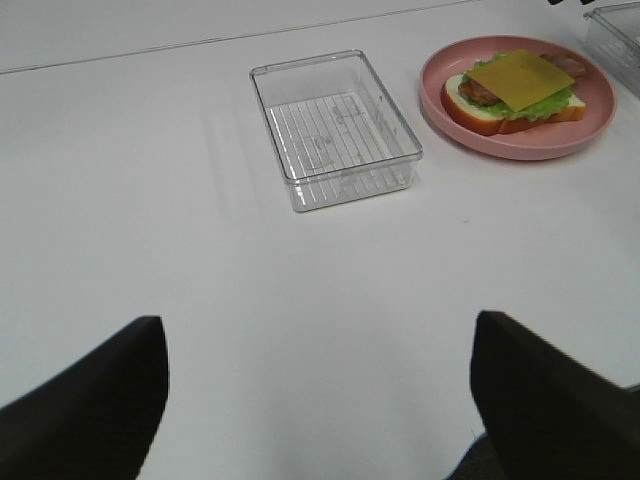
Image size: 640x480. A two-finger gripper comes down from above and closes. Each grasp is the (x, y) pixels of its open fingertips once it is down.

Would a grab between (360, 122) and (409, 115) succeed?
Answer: Yes

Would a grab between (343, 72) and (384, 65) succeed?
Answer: No

